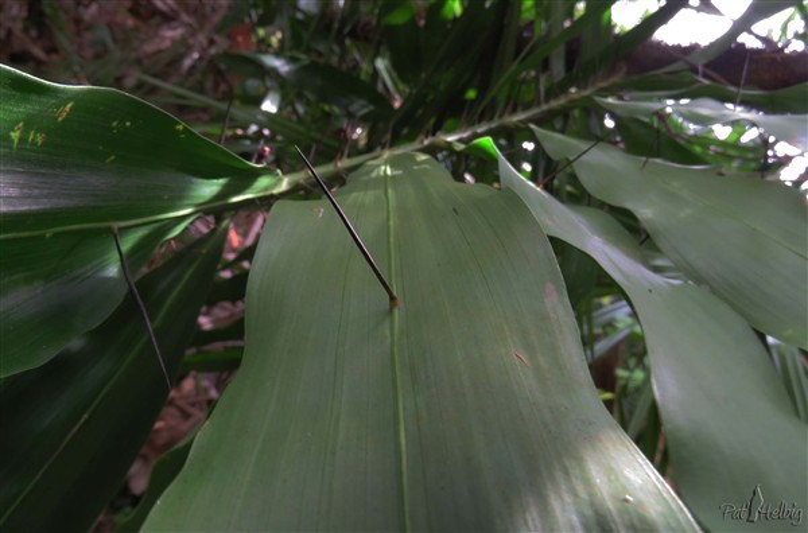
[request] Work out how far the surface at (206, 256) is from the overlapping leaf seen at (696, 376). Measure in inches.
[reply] 16.8 inches
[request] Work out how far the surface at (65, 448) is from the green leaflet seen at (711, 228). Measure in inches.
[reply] 19.5 inches
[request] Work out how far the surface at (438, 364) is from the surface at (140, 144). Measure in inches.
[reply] 9.8 inches
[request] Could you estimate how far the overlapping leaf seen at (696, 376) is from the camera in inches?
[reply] 13.9 inches
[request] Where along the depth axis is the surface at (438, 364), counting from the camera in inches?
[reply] 12.2 inches
